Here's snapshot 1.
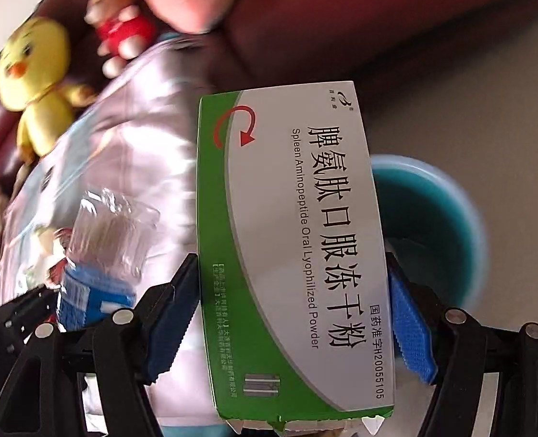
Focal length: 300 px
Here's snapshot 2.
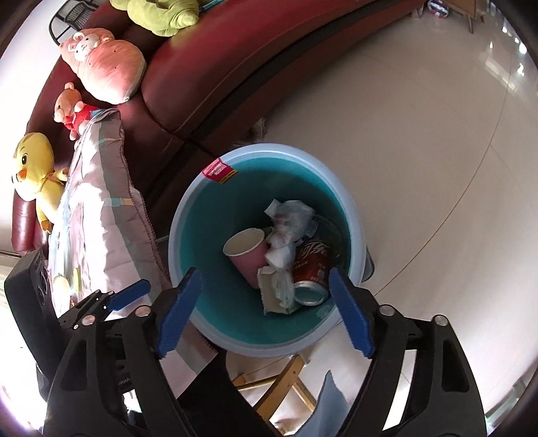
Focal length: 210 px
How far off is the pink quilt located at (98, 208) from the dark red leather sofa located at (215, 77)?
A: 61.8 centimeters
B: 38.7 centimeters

B

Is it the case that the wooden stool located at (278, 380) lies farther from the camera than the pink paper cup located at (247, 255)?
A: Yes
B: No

A

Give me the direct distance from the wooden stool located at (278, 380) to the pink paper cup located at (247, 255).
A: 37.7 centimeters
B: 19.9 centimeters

A

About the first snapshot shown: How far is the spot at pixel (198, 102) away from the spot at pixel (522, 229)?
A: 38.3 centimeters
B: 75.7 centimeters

B

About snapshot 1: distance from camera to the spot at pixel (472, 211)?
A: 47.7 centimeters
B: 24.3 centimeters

B

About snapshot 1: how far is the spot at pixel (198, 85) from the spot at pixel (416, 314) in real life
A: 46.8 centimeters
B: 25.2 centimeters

A

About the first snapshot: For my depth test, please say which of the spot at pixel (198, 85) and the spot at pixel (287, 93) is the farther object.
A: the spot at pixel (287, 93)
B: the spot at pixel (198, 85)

B

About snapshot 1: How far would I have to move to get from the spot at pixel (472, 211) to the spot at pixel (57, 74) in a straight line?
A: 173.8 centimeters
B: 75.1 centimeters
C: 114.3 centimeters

C

